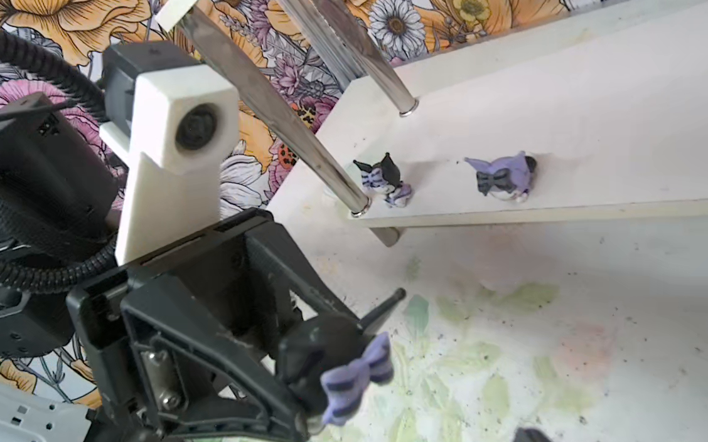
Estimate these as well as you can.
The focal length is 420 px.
Along the camera's viewing axis, the purple bow at (x=351, y=388) is 135 mm out.
From where the picture was taken, the surface at (x=153, y=282) is about 164 mm away.
The distance separating the purple bow at (x=351, y=388) and the surface at (x=697, y=160) is roughly 290 mm.
For the surface at (x=255, y=22) versus the surface at (x=179, y=220), closer to the camera is the surface at (x=179, y=220).
